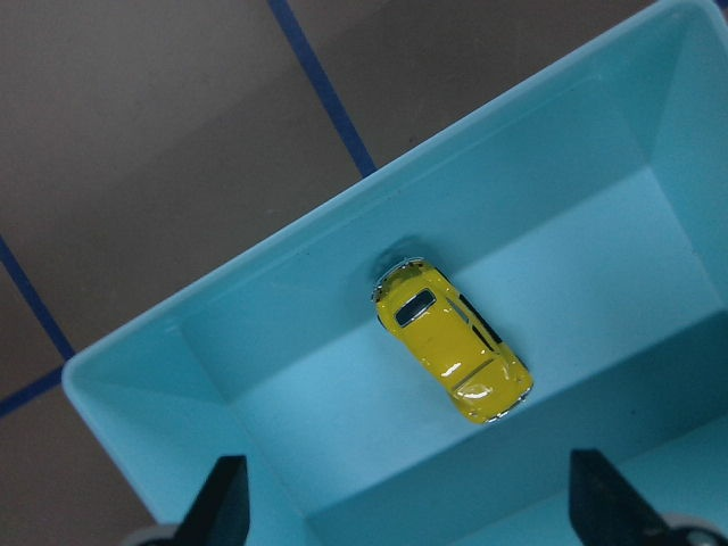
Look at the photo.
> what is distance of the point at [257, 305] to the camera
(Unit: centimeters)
33.0 cm
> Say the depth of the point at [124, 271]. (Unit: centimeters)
34.6 cm
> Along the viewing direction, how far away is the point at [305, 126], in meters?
0.316 m
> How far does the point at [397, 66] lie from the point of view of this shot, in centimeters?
30.5 cm
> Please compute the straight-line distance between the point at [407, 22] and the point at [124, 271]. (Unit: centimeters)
23.7 cm
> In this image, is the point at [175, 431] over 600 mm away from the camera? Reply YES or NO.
NO
